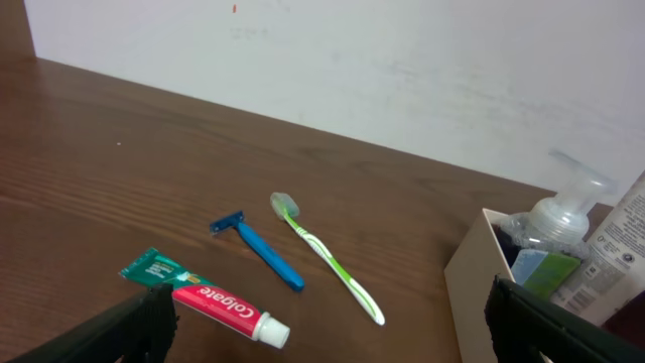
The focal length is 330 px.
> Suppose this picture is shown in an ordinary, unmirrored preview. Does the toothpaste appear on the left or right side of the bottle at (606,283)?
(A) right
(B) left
(B) left
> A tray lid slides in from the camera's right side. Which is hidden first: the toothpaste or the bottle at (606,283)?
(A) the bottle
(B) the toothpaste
(A) the bottle
